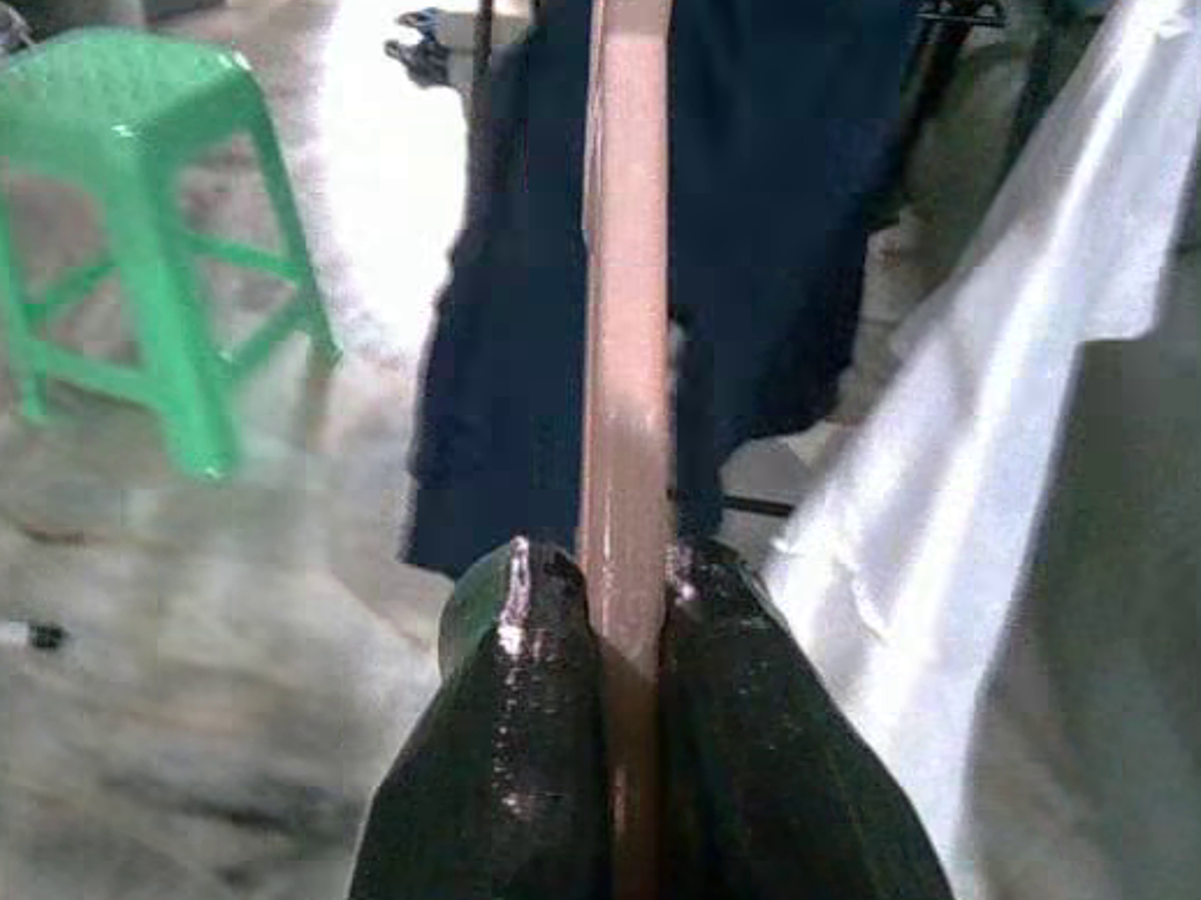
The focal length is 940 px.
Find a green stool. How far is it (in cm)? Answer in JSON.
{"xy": [103, 110], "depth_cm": 90.5}
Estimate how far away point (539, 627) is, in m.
0.07
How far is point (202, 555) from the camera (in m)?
1.03
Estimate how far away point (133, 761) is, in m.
0.86
